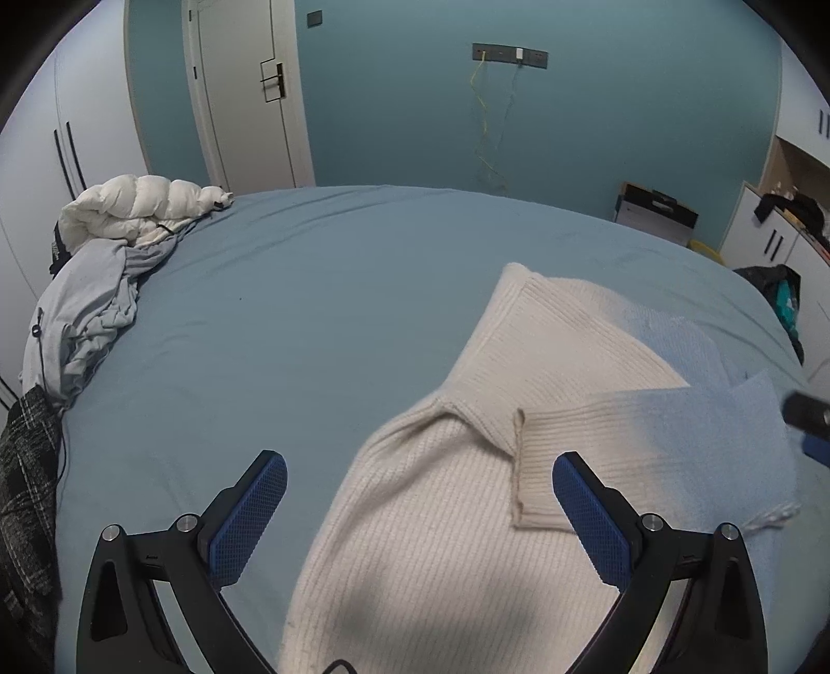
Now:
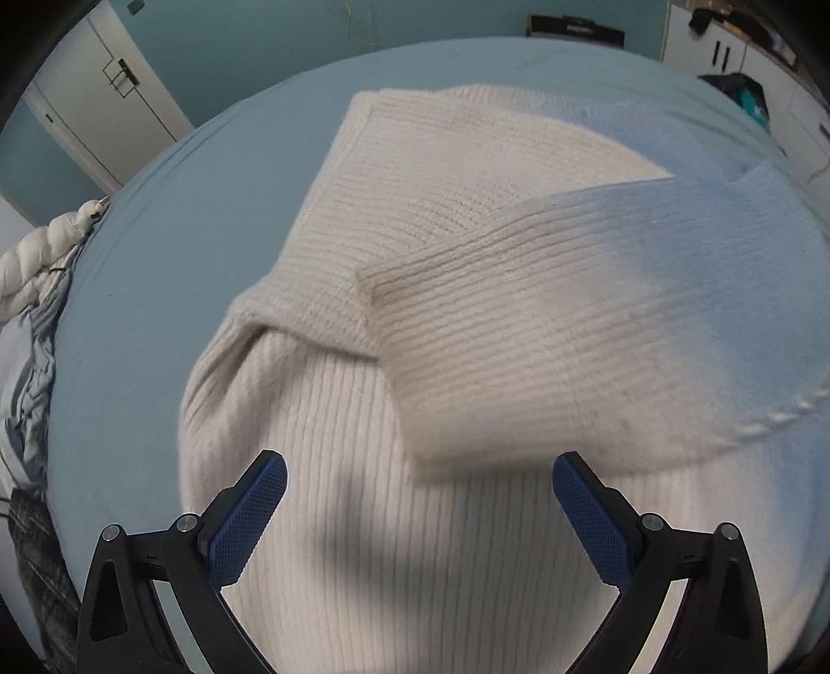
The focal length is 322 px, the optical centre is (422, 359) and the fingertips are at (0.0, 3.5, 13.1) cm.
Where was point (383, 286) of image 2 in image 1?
[531, 421]
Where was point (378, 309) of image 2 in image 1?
[525, 431]
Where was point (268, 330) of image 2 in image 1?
[453, 417]
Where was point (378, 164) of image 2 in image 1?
[525, 334]
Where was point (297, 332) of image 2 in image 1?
[476, 427]
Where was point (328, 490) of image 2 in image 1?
[455, 522]
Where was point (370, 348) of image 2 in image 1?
[511, 449]
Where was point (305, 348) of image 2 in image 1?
[472, 437]
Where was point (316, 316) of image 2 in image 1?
[491, 423]
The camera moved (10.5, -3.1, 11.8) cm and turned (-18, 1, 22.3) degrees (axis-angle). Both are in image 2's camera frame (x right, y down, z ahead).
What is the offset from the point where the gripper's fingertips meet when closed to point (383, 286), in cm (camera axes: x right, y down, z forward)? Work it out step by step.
Same point in image 1: (531, 421)
Lens distortion: too large to triangulate
Depth by eye ~ 16.6 cm
Right of the camera = (x - centre x) * depth / focal length = (383 - 422) * 16.6 / 322 = -2.0 cm
Down from the camera = (y - centre y) * depth / focal length = (286 - 359) * 16.6 / 322 = -3.8 cm
Offset = (right, down, depth) - fingertips = (-2.0, -3.8, 16.6) - (0.0, 3.5, 13.1) = (-2.0, -7.3, 3.5) cm
Is that point where the fingertips would close? no
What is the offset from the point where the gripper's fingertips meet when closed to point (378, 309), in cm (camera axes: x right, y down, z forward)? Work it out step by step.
Same point in image 1: (525, 431)
Lens distortion: small
With the camera's turn undone = (525, 431) rotated by (18, -1, -22.3) degrees = (519, 288)
Parallax in x = 519 - 378 = 141 px
Pixels from centre = 519 - 422 = 97 px
Depth = (focal length * move right - pixels from centre * move ahead) / parallax = (322 * 10.5 - 97 * 11.8) / 141 = (3381 - 1144.6) / 141 = 2236.4 / 141 = 15.9 cm
Right of the camera = (x - centre x) * depth / focal length = (378 - 422) * 15.9 / 322 = -2.2 cm
Down from the camera = (y - centre y) * depth / focal length = (309 - 359) * 15.9 / 322 = -2.5 cm
Offset = (right, down, depth) - fingertips = (-2.2, -2.5, 15.9) - (0.0, 3.5, 13.1) = (-2.2, -6.0, 2.8) cm
Is that point where the fingertips would close? no
